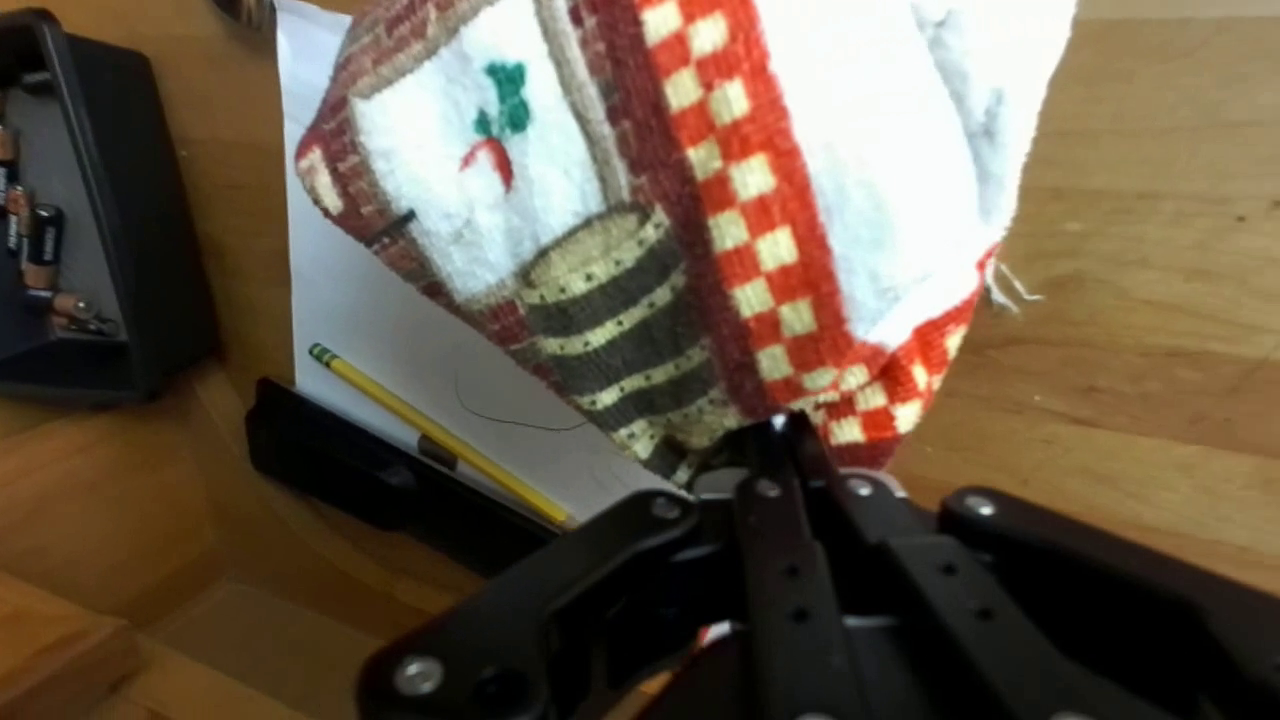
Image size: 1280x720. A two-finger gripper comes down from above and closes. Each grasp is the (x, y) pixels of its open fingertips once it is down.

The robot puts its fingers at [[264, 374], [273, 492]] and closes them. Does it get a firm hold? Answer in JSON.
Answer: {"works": false, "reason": "off_balance"}

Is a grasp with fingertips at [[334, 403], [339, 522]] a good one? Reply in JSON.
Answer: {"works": true}

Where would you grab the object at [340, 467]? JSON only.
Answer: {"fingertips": [[368, 415], [374, 538]]}

